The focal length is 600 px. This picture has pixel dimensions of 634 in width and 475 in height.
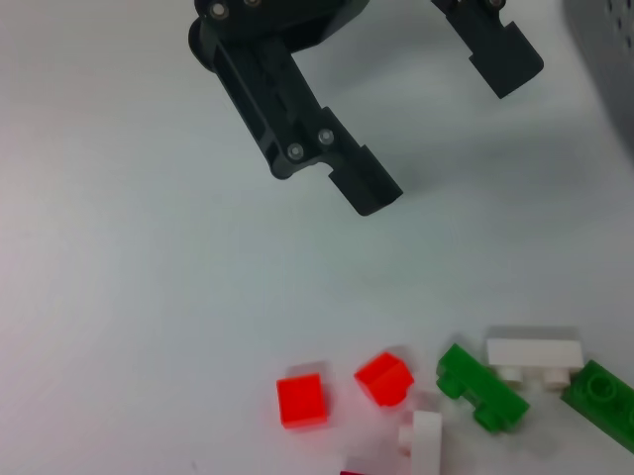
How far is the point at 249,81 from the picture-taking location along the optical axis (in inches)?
6.28

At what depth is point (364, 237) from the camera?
0.248m

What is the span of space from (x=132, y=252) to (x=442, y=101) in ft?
0.504

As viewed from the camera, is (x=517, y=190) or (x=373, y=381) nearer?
(x=373, y=381)

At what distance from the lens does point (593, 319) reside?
0.224 metres

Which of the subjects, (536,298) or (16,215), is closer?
(536,298)

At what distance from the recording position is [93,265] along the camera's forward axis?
0.253 m

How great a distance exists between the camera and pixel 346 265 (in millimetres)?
243

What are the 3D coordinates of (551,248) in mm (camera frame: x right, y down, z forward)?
(90, 3, 238)

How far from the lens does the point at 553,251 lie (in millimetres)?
238

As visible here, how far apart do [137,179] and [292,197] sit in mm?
72

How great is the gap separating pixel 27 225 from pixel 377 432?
175 millimetres

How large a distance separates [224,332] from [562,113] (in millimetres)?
174

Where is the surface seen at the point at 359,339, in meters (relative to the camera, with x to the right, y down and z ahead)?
(0.014, 0.038, 0.228)

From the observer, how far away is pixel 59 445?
218 mm

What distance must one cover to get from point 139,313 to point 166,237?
1.38 inches

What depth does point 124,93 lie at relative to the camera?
0.296m

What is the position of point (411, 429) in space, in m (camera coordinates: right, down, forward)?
(0.030, 0.064, 0.203)

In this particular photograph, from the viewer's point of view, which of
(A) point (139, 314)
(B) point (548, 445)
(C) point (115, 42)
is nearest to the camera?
(B) point (548, 445)

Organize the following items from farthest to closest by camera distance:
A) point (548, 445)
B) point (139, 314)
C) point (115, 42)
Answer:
point (115, 42)
point (139, 314)
point (548, 445)

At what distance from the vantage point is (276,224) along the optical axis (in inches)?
10.03

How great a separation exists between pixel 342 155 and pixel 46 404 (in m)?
0.151
